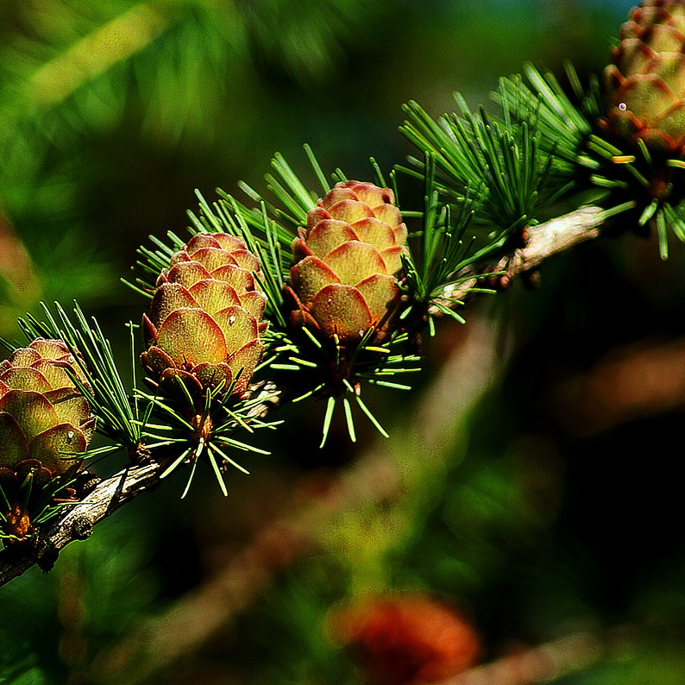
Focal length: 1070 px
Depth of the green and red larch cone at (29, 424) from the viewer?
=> about 17.3 cm
